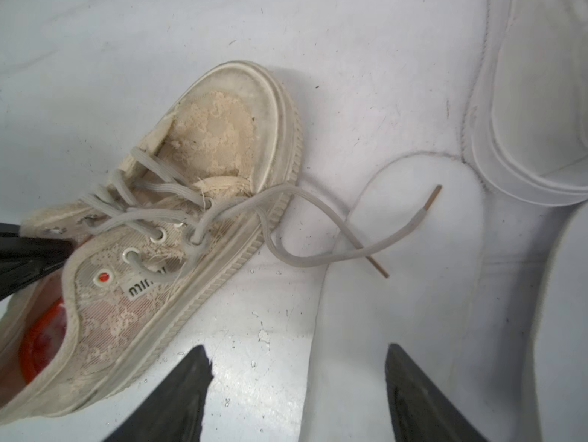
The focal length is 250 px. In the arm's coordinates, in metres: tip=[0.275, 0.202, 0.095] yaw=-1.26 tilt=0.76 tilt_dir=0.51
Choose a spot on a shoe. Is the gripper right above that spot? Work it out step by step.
Shoe: pixel (170, 229)
Spot straight below the gripper: (317, 331)
Offset right in the image ≈ -0.079 m
Offset up in the image ≈ 0.055 m
Image right, in the arm's axes = (cos(yaw), sin(yaw)) = (cos(-1.26), sin(-1.26)) = (0.306, -0.952)
Image up, in the arm's axes = (-sin(yaw), cos(yaw)) = (0.952, 0.306)
Move = offset right * image right + offset up * image up = -0.079 * (0.306, -0.952) + 0.055 * (0.952, 0.306) = (0.028, 0.092) m
Target = tip + move = (0.275, 0.202) + (0.028, 0.092) = (0.303, 0.294) m
Length of the move = sqrt(0.028^2 + 0.092^2) = 0.096 m
Lined up (within 0.02 m)? 0.096 >= 0.02, so no
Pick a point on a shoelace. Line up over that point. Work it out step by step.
Shoelace: pixel (130, 216)
Spot straight below the gripper: (317, 331)
Offset right in the image ≈ -0.094 m
Offset up in the image ≈ 0.060 m
Image right, in the arm's axes = (cos(yaw), sin(yaw)) = (cos(-1.26), sin(-1.26)) = (0.306, -0.952)
Image up, in the arm's axes = (-sin(yaw), cos(yaw)) = (0.952, 0.306)
Move = offset right * image right + offset up * image up = -0.094 * (0.306, -0.952) + 0.060 * (0.952, 0.306) = (0.028, 0.108) m
Target = tip + move = (0.275, 0.202) + (0.028, 0.108) = (0.303, 0.310) m
Length of the move = sqrt(0.028^2 + 0.108^2) = 0.112 m
Lined up before the move (within 0.02 m)? 0.112 >= 0.02, so no
